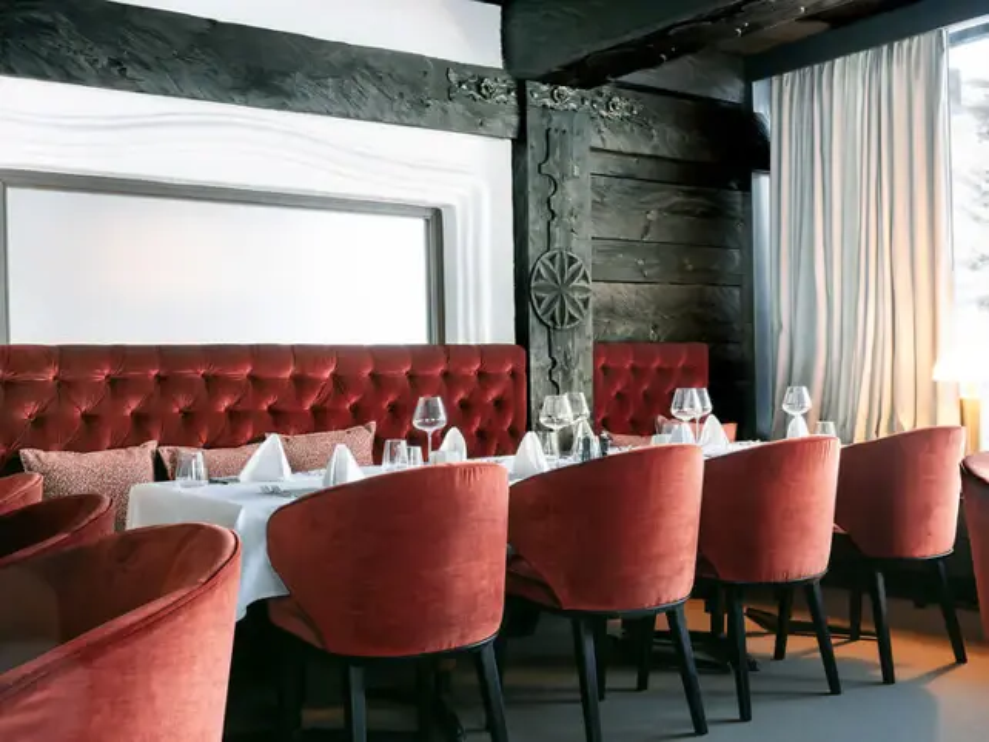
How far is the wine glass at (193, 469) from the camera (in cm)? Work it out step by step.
Opposite edges: (191, 449), (191, 485)
True size: about 11.1 cm
Size in pixels = 485 - 449 = 36 px
Focal length: about 1090 px
Depth = focal length * true size / size in pixels = 1090 * 11.1 / 36 = 336.1 cm
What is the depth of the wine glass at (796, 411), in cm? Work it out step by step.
Opposite edges: (796, 385), (796, 436)
True size: about 21.7 cm
Size in pixels = 436 - 385 = 51 px
Depth = focal length * true size / size in pixels = 1090 * 21.7 / 51 = 463.8 cm
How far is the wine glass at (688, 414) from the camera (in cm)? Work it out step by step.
Opposite edges: (693, 387), (693, 437)
True size: about 19.9 cm
Size in pixels = 437 - 387 = 50 px
Depth = focal length * true size / size in pixels = 1090 * 19.9 / 50 = 433.8 cm
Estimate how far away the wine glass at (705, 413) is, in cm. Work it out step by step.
Opposite edges: (697, 387), (698, 439)
True size: about 20.5 cm
Size in pixels = sqrt((698 - 697)^2 + (439 - 387)^2) = 52 px
Depth = focal length * true size / size in pixels = 1090 * 20.5 / 52 = 429.7 cm
